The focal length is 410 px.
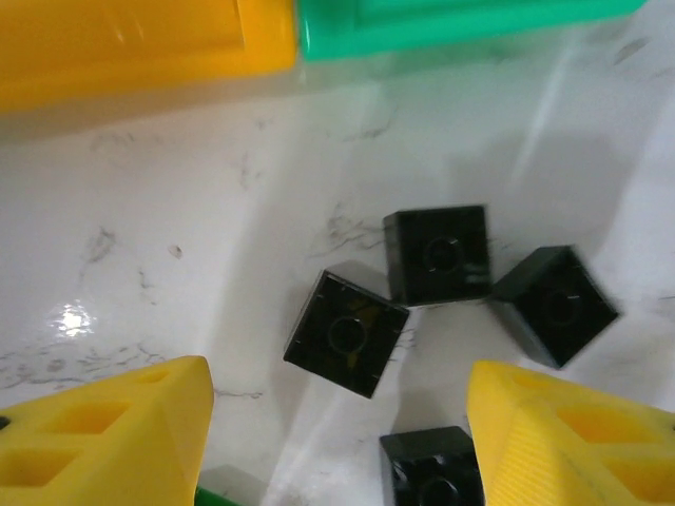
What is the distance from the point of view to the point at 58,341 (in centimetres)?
14.4

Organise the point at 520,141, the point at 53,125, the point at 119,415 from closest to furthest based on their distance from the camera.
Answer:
the point at 119,415, the point at 53,125, the point at 520,141

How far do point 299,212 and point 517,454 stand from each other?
4.26 inches

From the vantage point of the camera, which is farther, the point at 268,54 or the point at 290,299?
the point at 290,299

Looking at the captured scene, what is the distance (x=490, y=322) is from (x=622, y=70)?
12.1 centimetres

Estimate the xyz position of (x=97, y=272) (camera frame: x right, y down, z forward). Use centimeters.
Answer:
(-8.5, 0.8, 14.7)

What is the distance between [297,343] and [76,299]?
82 millimetres

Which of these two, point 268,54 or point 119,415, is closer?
point 119,415

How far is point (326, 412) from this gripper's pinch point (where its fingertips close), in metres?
0.067

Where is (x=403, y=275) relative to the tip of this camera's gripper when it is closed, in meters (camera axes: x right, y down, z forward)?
(0.021, -0.022, 0.040)

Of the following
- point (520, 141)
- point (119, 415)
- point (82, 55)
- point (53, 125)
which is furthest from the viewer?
point (520, 141)

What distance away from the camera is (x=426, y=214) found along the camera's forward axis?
5.39 inches

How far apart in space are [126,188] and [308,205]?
0.066 m

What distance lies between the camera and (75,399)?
7.2 cm

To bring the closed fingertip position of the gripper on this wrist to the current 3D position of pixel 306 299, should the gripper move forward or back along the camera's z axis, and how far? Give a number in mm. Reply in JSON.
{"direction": "forward", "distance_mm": 60}

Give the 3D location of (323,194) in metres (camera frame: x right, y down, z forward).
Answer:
(-0.005, -0.021, 0.157)

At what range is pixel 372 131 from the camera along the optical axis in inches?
6.27

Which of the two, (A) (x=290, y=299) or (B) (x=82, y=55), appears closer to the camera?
(B) (x=82, y=55)

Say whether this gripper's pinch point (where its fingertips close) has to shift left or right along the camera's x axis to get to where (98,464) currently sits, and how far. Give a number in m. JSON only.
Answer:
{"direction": "left", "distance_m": 0.033}

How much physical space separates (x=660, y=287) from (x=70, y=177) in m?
0.237

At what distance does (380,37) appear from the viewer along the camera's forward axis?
0.414ft

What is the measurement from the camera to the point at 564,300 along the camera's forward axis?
0.474 feet

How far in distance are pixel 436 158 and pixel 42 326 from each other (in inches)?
6.18

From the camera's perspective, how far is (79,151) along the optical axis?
0.481 feet

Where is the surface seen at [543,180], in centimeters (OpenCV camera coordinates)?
(8.5, -2.9, 16.7)

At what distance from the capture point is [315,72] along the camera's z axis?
157mm

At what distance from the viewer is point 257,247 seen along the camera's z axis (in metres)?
0.153
